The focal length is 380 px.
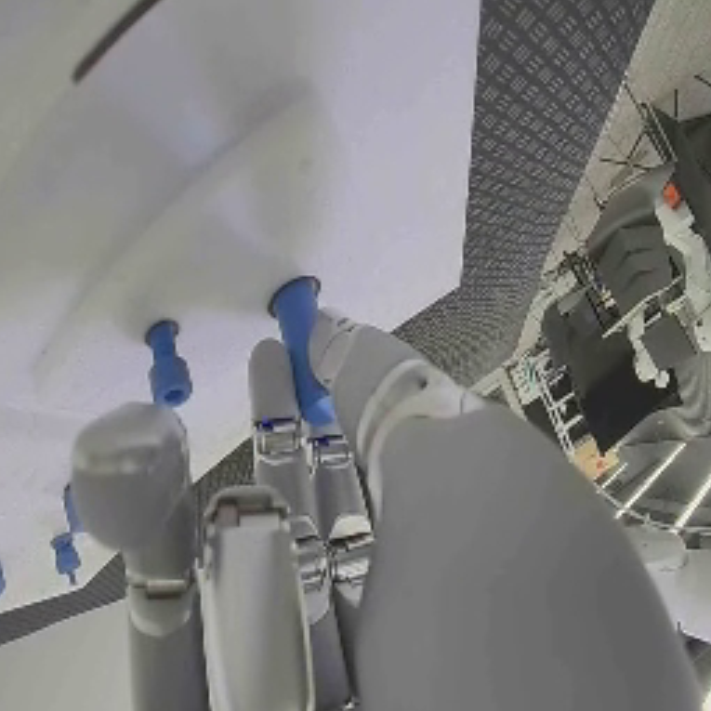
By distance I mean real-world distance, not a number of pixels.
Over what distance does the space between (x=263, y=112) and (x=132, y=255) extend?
45mm

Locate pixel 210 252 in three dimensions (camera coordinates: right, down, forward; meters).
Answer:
(-0.044, -0.026, 0.112)

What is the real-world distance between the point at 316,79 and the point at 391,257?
0.304 feet

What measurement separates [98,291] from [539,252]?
280mm

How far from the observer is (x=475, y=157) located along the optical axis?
0.15 m

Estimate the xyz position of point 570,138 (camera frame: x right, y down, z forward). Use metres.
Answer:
(0.099, -0.092, 0.159)

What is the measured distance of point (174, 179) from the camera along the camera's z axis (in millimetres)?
87

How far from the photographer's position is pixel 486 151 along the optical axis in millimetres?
150

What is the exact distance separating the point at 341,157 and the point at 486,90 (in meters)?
0.06

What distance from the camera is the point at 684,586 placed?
269 mm

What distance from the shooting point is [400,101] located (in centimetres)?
10.9

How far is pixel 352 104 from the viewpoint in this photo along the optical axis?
0.10 meters

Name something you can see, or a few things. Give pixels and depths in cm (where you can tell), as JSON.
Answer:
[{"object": "board", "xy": [12, 59]}, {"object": "standing peg", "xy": [168, 361], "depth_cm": 11.4}]

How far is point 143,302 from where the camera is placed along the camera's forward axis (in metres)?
0.11

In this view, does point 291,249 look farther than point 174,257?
Yes

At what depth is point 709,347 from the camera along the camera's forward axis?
6.276 ft

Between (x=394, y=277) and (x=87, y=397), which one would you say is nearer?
(x=87, y=397)
